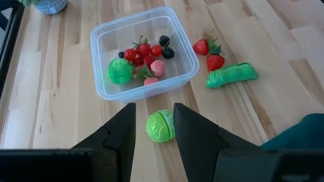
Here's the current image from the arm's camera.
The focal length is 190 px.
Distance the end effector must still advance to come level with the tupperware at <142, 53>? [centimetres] Around 28 centimetres to go.
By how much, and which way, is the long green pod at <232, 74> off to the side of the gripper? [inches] 6 inches to the right, more or less.
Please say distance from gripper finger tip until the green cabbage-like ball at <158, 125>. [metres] Estimated at 0.19 metres.
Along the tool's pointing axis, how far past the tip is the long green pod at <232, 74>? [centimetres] 21 centimetres from the fingertips.
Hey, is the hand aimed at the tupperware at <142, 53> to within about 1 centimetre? no
